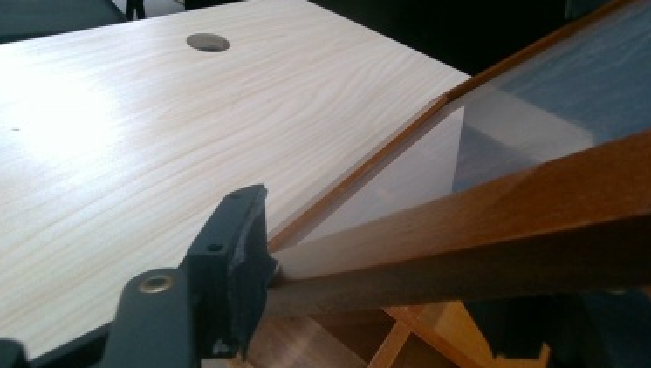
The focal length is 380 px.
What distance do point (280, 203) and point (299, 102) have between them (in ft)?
0.478

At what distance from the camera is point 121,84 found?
1.137 ft

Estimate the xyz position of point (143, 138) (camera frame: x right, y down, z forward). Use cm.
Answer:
(-14.5, -3.6, 29.9)

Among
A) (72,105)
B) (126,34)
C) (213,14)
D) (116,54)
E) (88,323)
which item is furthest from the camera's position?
(213,14)

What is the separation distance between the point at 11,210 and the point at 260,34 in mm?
356

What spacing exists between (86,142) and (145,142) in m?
0.042

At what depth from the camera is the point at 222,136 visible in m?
0.321

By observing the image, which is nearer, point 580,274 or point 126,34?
point 580,274

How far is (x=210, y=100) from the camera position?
0.358 meters

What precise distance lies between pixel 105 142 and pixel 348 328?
0.748ft

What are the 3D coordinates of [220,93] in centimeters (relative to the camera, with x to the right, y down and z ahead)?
(-10.3, -8.9, 37.0)

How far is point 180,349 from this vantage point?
0.174 ft

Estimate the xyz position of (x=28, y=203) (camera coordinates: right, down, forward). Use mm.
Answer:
(-187, 12, 233)

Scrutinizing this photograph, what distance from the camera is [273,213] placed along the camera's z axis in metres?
0.271

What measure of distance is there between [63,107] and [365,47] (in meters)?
0.371

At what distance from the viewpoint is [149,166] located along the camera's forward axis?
27.8cm

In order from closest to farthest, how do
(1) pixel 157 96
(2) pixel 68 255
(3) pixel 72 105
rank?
(2) pixel 68 255 < (3) pixel 72 105 < (1) pixel 157 96

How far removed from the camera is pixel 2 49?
13.69 inches

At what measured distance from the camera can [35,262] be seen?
0.677ft

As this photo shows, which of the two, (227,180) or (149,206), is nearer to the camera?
(149,206)

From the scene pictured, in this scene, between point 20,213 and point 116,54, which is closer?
point 20,213

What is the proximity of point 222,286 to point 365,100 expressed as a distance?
36.8cm

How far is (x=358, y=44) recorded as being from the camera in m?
0.533
